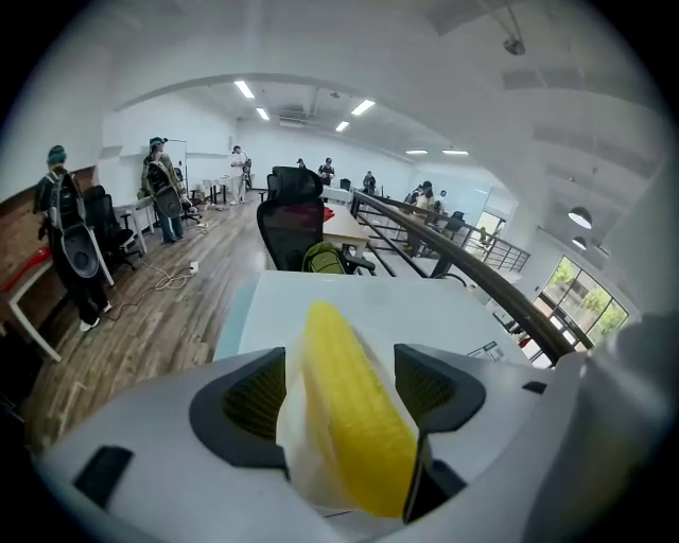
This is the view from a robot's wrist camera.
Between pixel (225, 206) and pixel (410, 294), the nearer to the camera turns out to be pixel (410, 294).
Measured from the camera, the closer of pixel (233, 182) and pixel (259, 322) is pixel (259, 322).
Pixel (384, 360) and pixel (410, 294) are 13.6 cm apart.
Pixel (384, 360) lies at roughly 14.3 cm from the camera.
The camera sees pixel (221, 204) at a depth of 369.6 cm.
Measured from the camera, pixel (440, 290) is 28.3 cm away.
